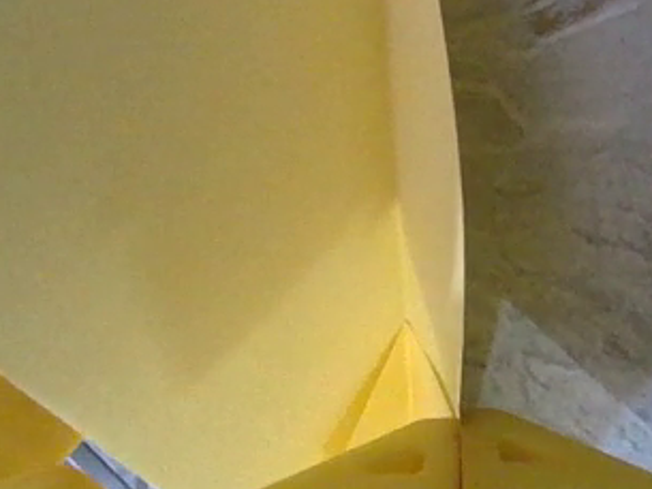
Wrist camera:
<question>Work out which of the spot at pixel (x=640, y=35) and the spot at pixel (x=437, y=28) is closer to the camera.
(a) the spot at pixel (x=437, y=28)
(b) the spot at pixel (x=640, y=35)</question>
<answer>b</answer>
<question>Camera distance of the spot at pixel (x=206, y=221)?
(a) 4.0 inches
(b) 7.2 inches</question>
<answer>a</answer>
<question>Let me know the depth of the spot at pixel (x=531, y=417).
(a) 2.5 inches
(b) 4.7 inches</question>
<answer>b</answer>
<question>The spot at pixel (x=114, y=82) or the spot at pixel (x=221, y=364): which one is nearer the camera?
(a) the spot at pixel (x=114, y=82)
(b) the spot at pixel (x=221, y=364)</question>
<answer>a</answer>
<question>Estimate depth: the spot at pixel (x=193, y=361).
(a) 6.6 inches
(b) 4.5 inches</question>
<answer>b</answer>
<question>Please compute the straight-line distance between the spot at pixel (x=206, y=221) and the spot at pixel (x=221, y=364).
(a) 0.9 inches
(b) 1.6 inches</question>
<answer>a</answer>
